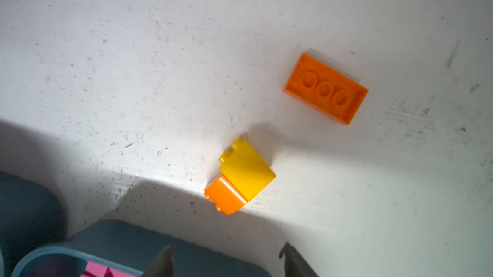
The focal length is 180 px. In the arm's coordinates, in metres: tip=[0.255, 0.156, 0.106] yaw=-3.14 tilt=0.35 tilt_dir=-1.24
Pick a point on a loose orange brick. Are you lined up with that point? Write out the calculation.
Loose orange brick: at (325, 88)
Spot straight below the gripper: (236, 201)
Gap right in the picture ≈ 0.075 m
Gap up in the picture ≈ 0.090 m
Picture right, in the arm's axes = (cos(yaw), sin(yaw)) = (cos(-3.14), sin(-3.14)) = (-1.000, -0.002)
Picture up, in the arm's axes = (-sin(yaw), cos(yaw)) = (0.002, -1.000)
Move = gap right × picture right + gap up × picture up = 0.075 × (-1.000, -0.002) + 0.090 × (0.002, -1.000) = (-0.075, -0.090) m
Target = tip + move = (0.255, 0.156) + (-0.075, -0.090) = (0.180, 0.066) m
Length of the move = √((-0.075)² + (-0.090)²) = 0.117 m
Lined up (within 0.02 m)? 0.117 ≥ 0.02, so no
